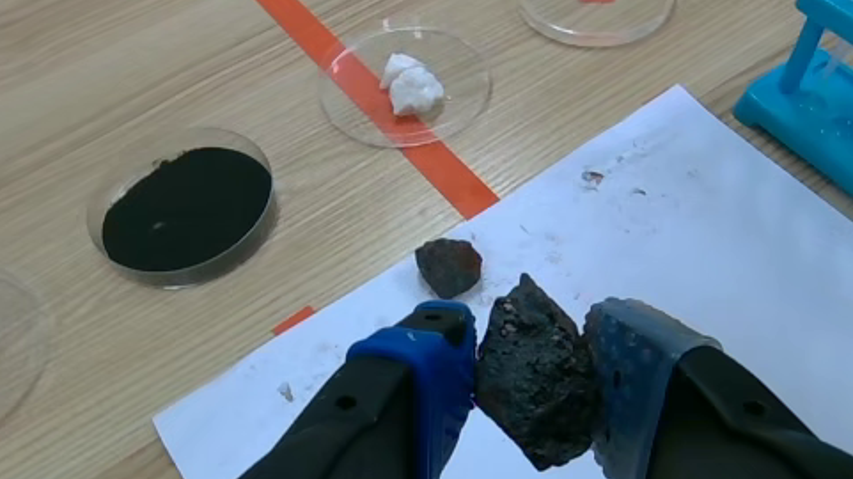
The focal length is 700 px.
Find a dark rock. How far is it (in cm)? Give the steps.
Pixel: (536, 382)
Endpoints: (493, 419), (580, 338)
Span in pixels = √((580 − 493)² + (419 − 338)²) = 119 px
Real span ≈ 2.3 cm
Depth = focal length × real span / span in pixels = 700 × 2.3 / 119 = 13.5 cm
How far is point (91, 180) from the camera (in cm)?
35.2
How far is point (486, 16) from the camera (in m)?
0.400
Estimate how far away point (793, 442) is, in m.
0.089
